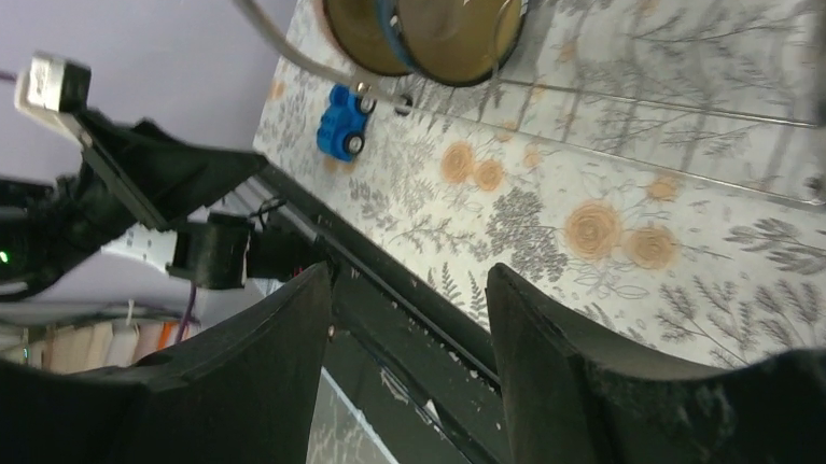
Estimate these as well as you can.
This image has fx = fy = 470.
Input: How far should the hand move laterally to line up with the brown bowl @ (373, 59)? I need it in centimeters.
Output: It's 3cm to the left.
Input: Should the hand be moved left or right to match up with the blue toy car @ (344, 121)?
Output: Looks like left.
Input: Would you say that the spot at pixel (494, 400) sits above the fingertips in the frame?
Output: No.
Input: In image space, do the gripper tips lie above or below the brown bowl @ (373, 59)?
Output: The gripper tips appear below the brown bowl @ (373, 59) in the picture.
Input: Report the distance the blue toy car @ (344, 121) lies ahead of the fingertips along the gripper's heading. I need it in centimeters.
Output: 34cm from the fingertips.
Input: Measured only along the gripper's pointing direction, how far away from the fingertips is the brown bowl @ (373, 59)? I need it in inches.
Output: Roughly 10in.
